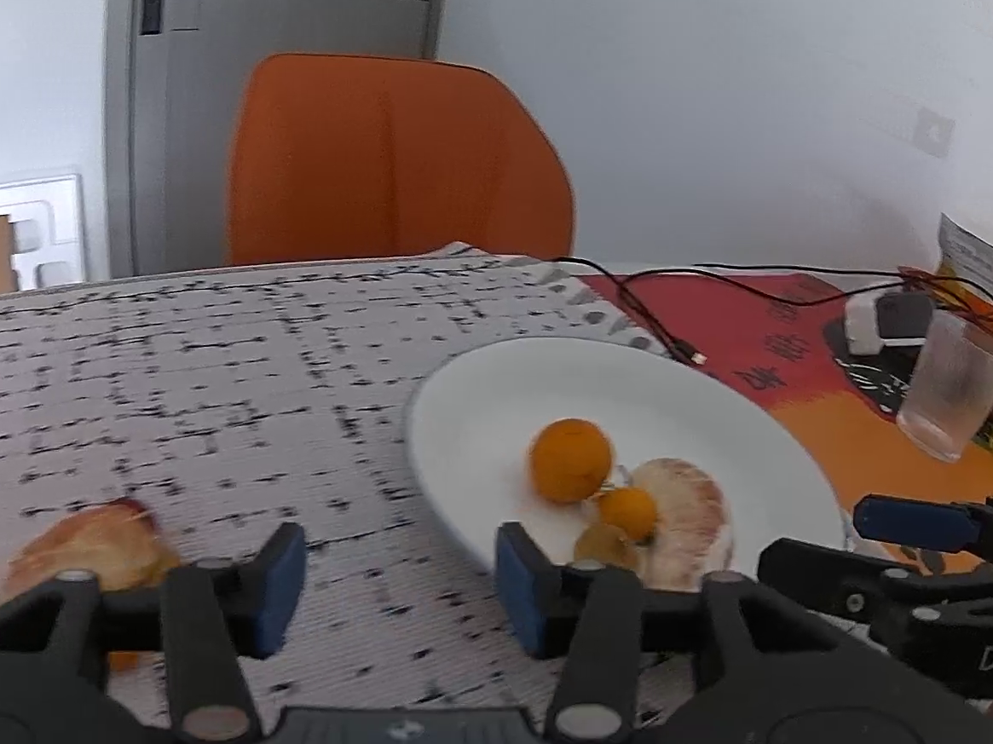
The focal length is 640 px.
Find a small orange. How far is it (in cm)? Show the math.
Position in the image: (573, 454)
Edge pixels: (571, 418), (571, 503)
Size in the image = 503 - 418 = 85 px
Physical size ≈ 3.7 cm
Distance = focal length × physical size / size in the image = 640 × 3.7 / 85 = 27.9 cm
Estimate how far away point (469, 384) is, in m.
0.304
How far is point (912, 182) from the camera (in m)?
0.585
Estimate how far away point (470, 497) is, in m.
0.254
